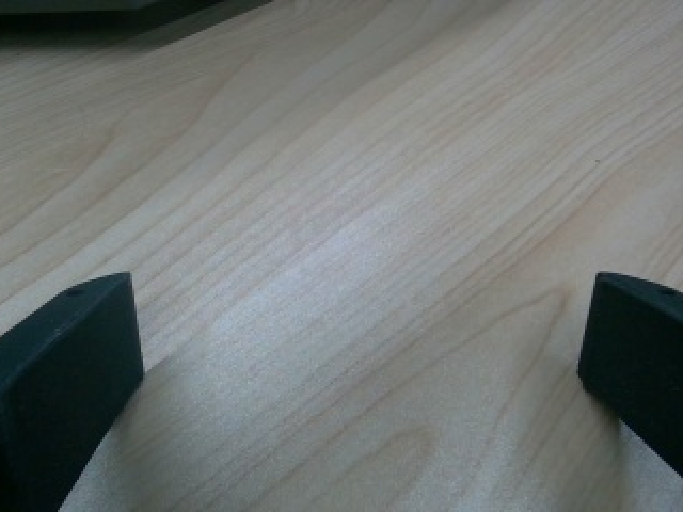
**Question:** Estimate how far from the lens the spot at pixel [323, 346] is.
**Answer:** 95 millimetres

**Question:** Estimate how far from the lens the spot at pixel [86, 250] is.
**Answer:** 108 millimetres

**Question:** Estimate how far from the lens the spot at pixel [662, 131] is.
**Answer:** 142 millimetres

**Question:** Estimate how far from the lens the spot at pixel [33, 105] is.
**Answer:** 140 millimetres

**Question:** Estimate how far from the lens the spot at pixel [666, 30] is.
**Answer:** 180 millimetres

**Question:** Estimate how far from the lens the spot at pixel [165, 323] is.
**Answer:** 97 millimetres

